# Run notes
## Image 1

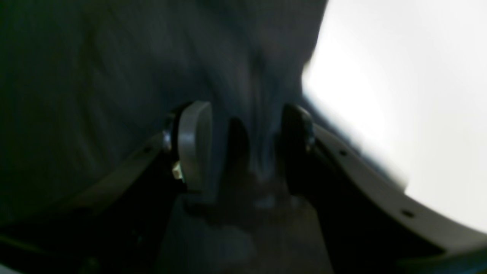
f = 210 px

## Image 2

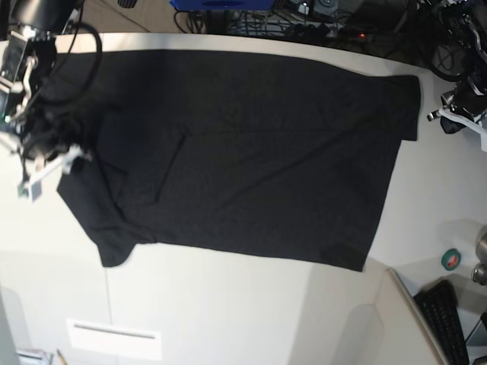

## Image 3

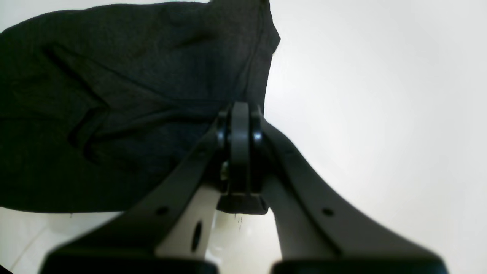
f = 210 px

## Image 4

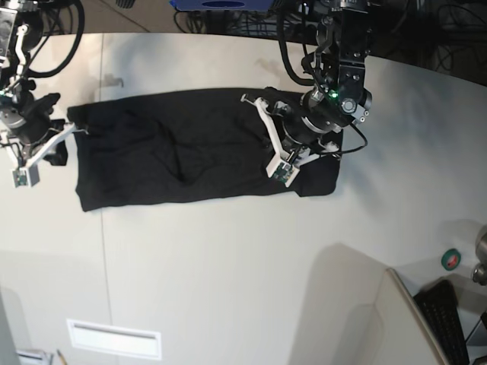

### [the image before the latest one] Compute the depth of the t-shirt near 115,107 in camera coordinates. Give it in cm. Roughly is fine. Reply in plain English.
About 18 cm.

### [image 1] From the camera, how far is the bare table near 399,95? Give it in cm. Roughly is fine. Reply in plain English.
It's about 15 cm away.

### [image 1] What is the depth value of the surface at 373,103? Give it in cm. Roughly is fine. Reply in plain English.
Looks like 15 cm.

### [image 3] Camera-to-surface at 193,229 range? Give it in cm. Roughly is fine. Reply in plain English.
It's roughly 7 cm from the lens.

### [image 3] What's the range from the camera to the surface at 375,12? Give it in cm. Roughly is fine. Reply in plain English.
It's about 20 cm away.

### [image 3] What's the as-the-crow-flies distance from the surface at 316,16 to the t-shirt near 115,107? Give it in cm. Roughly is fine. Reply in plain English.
Estimated: 20 cm.

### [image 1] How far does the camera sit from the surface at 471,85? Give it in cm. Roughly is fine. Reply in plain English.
14 cm from the camera.

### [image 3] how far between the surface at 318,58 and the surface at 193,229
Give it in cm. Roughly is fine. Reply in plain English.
My estimate is 19 cm.

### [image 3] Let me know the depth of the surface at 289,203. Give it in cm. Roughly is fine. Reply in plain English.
Maybe 7 cm.

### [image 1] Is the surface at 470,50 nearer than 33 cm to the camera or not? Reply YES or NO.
YES.

